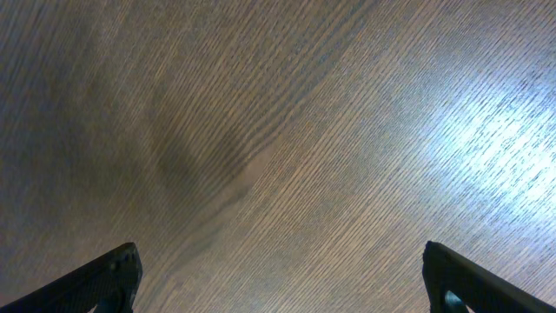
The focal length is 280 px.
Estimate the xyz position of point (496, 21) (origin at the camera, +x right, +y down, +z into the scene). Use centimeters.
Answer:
(13.3, -8.1, 16.8)

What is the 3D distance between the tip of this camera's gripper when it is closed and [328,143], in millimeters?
112

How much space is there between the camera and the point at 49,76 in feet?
0.65

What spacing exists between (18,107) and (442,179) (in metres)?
0.31

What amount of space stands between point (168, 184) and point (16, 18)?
152 millimetres

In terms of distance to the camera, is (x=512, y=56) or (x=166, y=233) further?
(x=166, y=233)

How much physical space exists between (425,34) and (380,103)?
0.05m

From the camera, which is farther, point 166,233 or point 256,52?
point 166,233

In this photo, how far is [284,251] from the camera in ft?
0.69

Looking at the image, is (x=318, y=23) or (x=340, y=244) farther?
(x=340, y=244)

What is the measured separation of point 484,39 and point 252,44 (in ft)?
0.47

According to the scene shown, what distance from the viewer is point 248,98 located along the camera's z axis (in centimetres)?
19.0

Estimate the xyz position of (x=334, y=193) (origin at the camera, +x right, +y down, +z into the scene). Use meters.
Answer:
(0.042, 0.027, 0.198)

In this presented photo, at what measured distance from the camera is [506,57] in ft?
0.56

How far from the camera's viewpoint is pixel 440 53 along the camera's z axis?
0.17m

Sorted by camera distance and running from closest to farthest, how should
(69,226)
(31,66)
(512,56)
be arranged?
(512,56) → (31,66) → (69,226)

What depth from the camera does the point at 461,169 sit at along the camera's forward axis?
0.616ft

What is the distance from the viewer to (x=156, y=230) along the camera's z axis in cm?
21.6

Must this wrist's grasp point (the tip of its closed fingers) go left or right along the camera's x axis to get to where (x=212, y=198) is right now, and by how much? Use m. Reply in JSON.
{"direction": "left", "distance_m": 0.046}

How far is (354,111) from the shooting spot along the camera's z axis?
0.610 ft

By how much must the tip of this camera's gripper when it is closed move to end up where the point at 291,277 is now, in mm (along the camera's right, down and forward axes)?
(12, 59, 120)

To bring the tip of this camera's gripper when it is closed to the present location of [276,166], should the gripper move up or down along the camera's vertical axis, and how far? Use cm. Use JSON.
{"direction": "up", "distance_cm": 2.7}

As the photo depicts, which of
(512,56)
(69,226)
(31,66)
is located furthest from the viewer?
(69,226)

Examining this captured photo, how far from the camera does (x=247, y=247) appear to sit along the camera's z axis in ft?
0.70

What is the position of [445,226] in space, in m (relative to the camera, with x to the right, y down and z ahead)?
(0.119, 0.050, 0.196)

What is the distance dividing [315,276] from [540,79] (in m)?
0.20

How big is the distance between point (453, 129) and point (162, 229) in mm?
219
